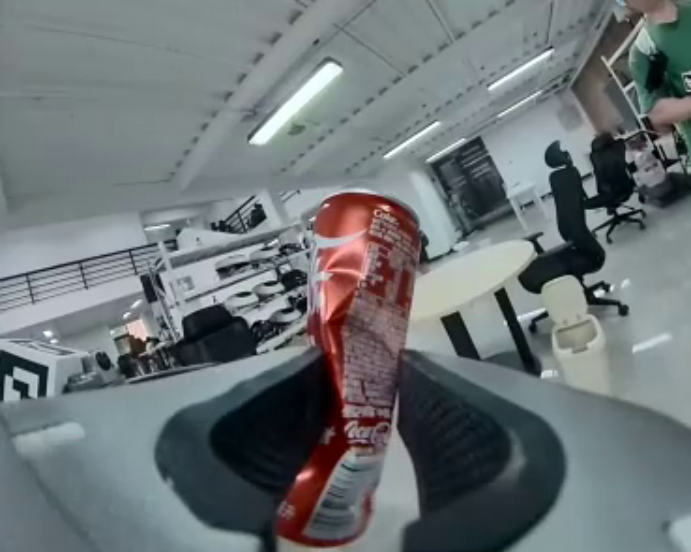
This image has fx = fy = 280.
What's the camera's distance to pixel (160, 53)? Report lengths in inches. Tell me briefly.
The depth of pixel (160, 53) is 49.8 inches.
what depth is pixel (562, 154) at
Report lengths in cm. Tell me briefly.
In camera coordinates, pixel (562, 154) has a depth of 128.6 centimeters.
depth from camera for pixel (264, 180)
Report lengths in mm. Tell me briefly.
Seen from the camera, pixel (264, 180) lies at a depth of 3898 millimeters.
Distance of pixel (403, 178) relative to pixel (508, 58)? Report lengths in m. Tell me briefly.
A string stretched from pixel (508, 58) to pixel (403, 178) would measure 2.744 meters.
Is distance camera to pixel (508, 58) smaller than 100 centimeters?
no
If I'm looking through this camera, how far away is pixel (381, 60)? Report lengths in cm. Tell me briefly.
Pixel (381, 60) is at a depth of 232.4 centimeters.
